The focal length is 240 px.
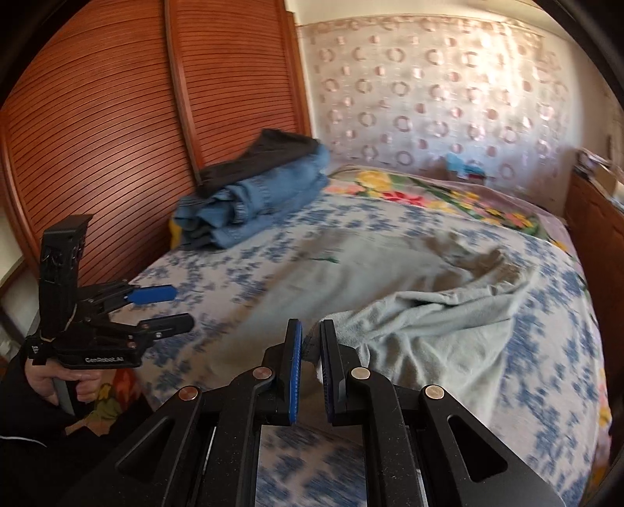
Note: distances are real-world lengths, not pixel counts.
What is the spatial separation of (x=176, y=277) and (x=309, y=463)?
1.138ft

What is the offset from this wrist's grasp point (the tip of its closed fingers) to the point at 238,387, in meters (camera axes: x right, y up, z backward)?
(-0.024, -0.003, 0.061)

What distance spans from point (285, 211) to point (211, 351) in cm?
27.2

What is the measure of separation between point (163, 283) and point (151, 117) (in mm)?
635

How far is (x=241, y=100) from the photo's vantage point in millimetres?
861

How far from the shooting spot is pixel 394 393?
2.57 inches

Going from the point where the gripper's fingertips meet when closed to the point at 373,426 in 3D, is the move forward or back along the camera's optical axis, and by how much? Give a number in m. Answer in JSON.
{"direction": "back", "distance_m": 0.076}

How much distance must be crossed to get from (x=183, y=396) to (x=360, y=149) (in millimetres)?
2358

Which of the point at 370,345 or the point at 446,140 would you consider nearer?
the point at 370,345

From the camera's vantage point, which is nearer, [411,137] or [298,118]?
[298,118]

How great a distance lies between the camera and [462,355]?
0.181 m

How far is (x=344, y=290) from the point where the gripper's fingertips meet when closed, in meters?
0.162

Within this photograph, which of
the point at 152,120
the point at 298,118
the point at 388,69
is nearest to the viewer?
the point at 152,120

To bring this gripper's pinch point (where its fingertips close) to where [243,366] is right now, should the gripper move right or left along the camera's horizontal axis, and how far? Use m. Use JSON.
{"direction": "left", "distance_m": 0.069}

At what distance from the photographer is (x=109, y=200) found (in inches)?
21.18

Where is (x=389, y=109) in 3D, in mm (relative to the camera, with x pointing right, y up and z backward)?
(683, 1344, -1671)

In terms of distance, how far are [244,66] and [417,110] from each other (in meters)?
1.461

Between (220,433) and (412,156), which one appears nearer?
(220,433)

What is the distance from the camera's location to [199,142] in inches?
30.59

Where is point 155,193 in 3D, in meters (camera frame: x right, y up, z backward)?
(-0.533, 0.250, -0.680)

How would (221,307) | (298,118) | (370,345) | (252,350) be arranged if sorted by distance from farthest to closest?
(298,118) → (221,307) → (252,350) → (370,345)

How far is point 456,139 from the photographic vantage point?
150.9 cm

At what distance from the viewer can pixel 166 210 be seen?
0.739m

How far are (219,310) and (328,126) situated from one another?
90.37 inches

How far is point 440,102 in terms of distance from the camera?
4.559 ft

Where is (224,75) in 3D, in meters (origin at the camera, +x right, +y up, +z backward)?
(-0.361, 0.807, -0.736)

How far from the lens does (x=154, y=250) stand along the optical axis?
736mm
